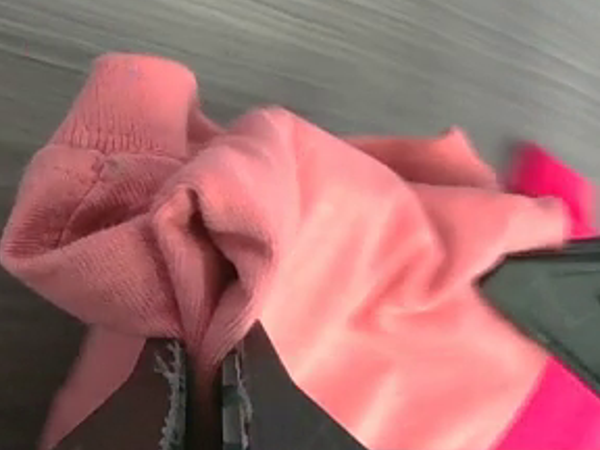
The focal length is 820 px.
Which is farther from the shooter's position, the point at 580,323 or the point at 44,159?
the point at 580,323

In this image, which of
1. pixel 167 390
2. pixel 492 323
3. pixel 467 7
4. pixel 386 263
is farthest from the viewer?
pixel 467 7

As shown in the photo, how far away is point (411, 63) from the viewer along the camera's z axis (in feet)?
1.12

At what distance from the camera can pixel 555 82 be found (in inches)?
17.18

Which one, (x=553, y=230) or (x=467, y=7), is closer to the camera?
(x=553, y=230)

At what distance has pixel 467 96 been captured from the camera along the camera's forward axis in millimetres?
377

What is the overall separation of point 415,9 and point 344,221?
0.634ft

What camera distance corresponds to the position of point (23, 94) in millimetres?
214

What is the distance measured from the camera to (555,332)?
0.827 feet

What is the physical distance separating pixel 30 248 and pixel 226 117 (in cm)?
14.9

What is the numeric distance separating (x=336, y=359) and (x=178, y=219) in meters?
0.07

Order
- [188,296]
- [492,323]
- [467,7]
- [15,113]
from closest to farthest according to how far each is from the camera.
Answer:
[188,296]
[15,113]
[492,323]
[467,7]

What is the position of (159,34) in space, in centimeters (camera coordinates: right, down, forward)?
(-4.2, -5.7, 24.4)

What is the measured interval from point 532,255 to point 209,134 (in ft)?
0.44

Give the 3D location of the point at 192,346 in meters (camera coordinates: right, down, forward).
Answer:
(-0.016, 0.018, 0.121)

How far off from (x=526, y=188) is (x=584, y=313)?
0.595ft

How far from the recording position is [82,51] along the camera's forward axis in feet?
0.74

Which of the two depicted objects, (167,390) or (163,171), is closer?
(167,390)

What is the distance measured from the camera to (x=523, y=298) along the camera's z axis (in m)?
0.25

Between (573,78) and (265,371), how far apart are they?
386 mm

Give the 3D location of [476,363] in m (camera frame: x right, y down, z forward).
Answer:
(0.047, 0.037, 0.224)

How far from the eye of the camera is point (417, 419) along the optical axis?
7.99 inches

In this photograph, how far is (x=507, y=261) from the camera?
0.24 m
